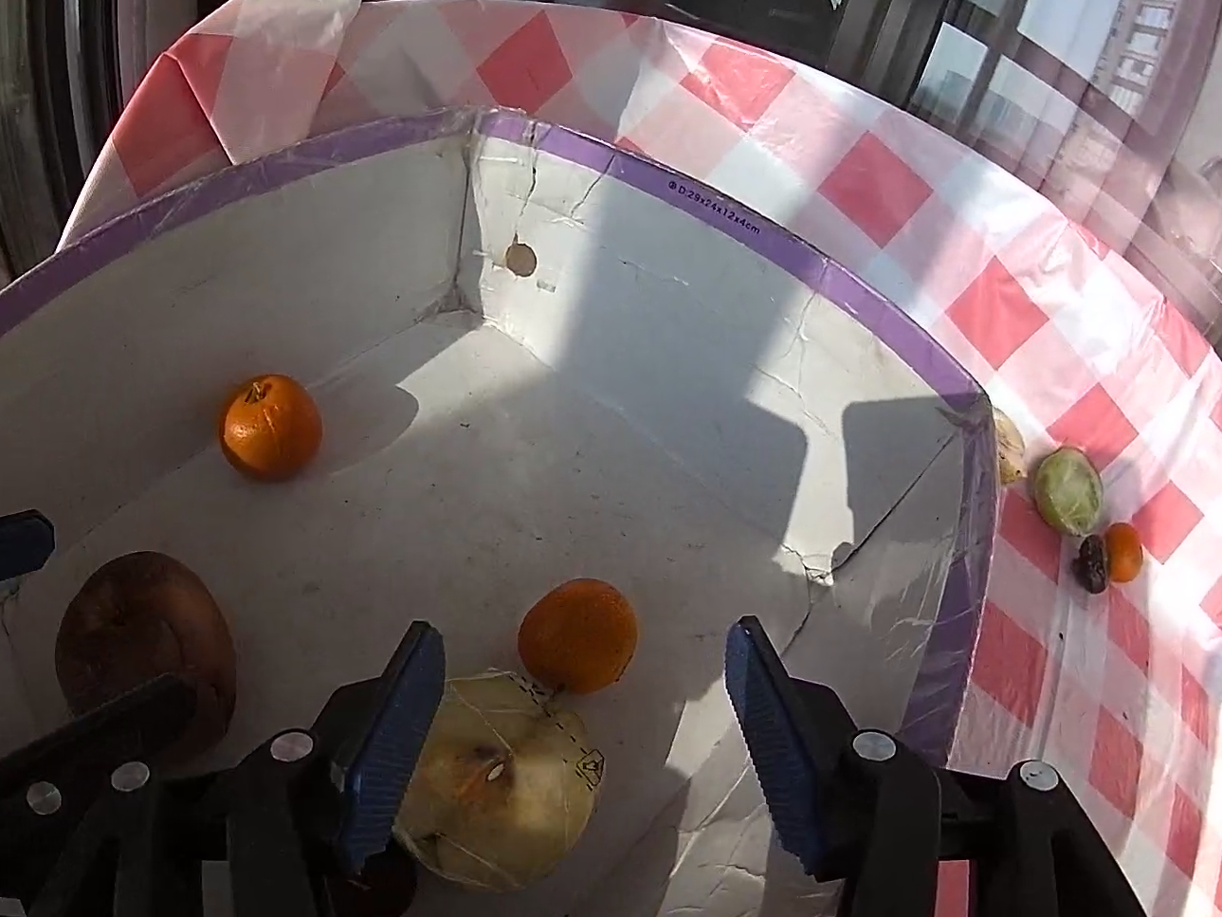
Is the green fruit located at (1067,490) a place that the wrinkled red-brown apple located at (146,647) reaches by moving closer to the camera or farther from the camera?
A: closer
B: farther
B
I'm trying to figure out the layout here. Is the larger orange located at (271,429) on the left or the right of the green fruit located at (1067,490) in the photo?
A: left
B: right
A
Does the green fruit located at (1067,490) lie farther from the camera than the small orange located at (579,634), or closer to it?
A: farther
B: closer
A
Which side of the image would the green fruit located at (1067,490) move toward on its way to the wrinkled red-brown apple located at (146,647), the left or the right?
A: right
B: left
B
quick depth q: does the wrinkled red-brown apple located at (146,647) need to go farther from the cam or closer to the cam to get to the larger orange located at (271,429)?
A: closer
B: farther
B
